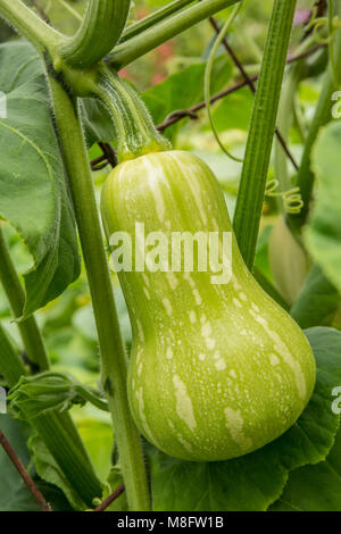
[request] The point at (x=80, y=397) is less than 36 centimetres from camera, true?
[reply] no
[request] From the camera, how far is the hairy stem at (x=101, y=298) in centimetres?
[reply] It's 67.6 centimetres away.
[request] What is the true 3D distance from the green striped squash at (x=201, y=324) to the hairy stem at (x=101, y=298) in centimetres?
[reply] Just about 9.0 centimetres.
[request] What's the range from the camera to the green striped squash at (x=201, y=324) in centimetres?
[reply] The depth is 61.7 centimetres.
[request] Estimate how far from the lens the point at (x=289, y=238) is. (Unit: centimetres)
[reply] That's 91.0 centimetres.
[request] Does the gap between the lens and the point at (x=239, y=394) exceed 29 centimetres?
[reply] yes
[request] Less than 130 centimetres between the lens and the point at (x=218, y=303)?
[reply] yes
